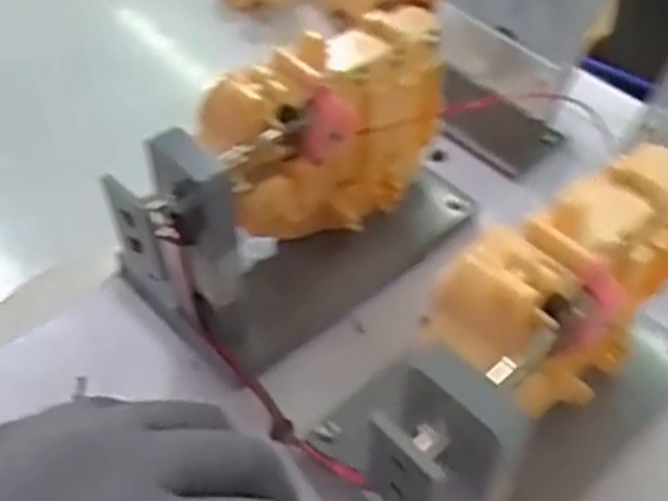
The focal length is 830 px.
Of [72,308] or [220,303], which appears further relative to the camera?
[72,308]

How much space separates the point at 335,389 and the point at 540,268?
9.0cm

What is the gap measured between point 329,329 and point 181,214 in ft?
0.26

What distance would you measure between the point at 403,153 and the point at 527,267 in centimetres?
10.9

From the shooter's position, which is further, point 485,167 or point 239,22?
point 239,22

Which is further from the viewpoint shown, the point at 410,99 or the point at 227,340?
the point at 410,99

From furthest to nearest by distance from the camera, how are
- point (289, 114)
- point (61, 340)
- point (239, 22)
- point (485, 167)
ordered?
point (239, 22), point (485, 167), point (61, 340), point (289, 114)

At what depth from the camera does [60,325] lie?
28.2 cm

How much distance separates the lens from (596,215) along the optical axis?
0.701 ft

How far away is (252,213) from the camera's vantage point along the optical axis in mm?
256

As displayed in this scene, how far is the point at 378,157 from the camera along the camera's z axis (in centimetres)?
28.7

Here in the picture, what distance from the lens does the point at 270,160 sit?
0.808ft

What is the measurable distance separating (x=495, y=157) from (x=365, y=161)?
0.304 feet

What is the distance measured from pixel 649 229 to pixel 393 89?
0.10m

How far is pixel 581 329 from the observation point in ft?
0.67

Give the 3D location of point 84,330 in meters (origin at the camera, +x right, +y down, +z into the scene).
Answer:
(-0.083, 0.027, 0.278)

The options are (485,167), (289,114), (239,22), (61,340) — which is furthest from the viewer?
(239,22)

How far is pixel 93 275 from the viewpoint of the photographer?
29.6 cm

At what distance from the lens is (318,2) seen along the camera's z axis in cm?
54.4

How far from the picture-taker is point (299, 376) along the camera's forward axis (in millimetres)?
274

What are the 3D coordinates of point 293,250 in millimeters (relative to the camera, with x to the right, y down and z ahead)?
(-14, 0, 298)

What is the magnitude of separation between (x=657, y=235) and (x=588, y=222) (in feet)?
0.08

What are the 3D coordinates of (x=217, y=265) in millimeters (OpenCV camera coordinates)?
(-34, 4, 243)
